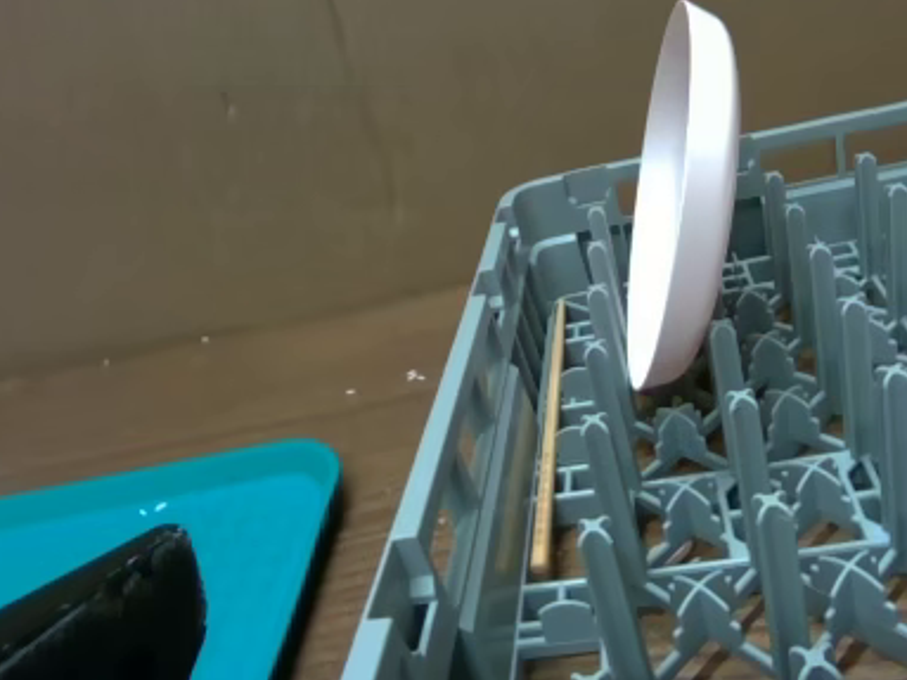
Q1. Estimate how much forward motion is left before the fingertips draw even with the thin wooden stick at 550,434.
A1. Roughly 25.3 cm.

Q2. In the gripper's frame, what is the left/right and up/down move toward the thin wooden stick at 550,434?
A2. 0.8 cm to the left, 15.9 cm down.

